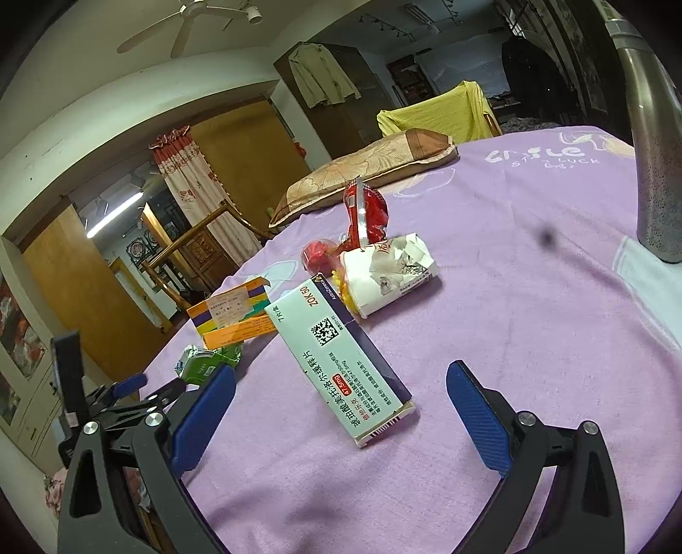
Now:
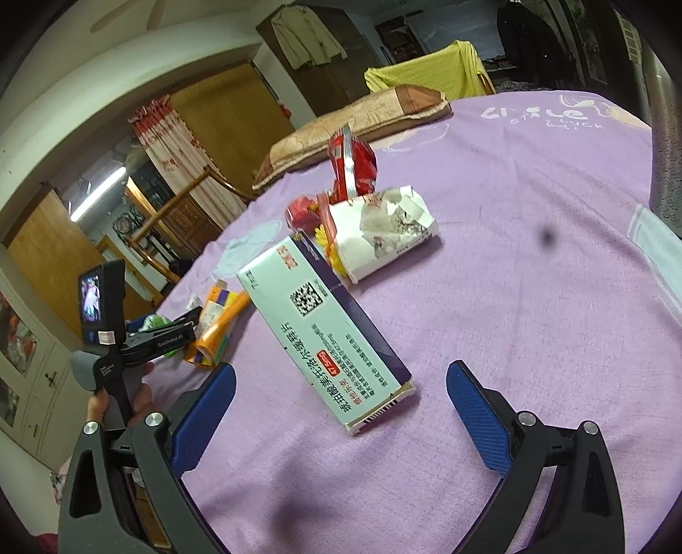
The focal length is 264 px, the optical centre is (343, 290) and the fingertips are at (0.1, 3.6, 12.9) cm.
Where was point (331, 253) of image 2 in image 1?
[344, 291]
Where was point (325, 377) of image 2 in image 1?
[339, 396]
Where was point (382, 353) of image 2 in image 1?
[387, 378]
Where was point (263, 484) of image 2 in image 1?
[278, 488]
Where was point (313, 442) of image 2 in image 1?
[326, 454]
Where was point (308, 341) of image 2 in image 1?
[325, 366]
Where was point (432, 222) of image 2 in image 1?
[432, 263]
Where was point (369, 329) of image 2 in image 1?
[377, 357]
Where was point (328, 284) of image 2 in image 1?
[343, 319]
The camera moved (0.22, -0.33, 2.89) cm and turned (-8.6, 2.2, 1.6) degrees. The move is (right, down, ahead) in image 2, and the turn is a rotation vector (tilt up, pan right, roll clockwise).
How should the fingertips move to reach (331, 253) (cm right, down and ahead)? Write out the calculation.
Match in image 1: (344, 291)
Lens distortion: small
With the camera's turn undone = (344, 291) rotated by (8.6, -2.2, -1.6) degrees = (333, 251)
Disparity in x = 333 - 331 = 2 px, too small to triangulate
Depth by eye ≈ 20.7 cm
Right of the camera = (x - centre x) * depth / focal length = (331 - 343) * 20.7 / 264 = -0.9 cm
Down from the camera = (y - centre y) * depth / focal length = (253 - 290) * 20.7 / 264 = -2.9 cm
Offset = (right, down, depth) - fingertips = (-0.9, -2.9, 20.7) - (0.1, 3.6, 12.9) = (-1.0, -6.5, 7.8) cm
Between the fingers? no
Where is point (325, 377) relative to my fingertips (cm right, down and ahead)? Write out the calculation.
Match in image 1: (339, 396)
Lens distortion: too large to triangulate
Depth by eye ≈ 12.7 cm
Right of the camera = (x - centre x) * depth / focal length = (325 - 343) * 12.7 / 264 = -0.9 cm
Down from the camera = (y - centre y) * depth / focal length = (377 - 290) * 12.7 / 264 = 4.2 cm
Offset = (right, down, depth) - fingertips = (-0.9, 4.2, 12.7) - (0.1, 3.6, 12.9) = (-1.0, 0.6, -0.2) cm
Between the fingers? yes
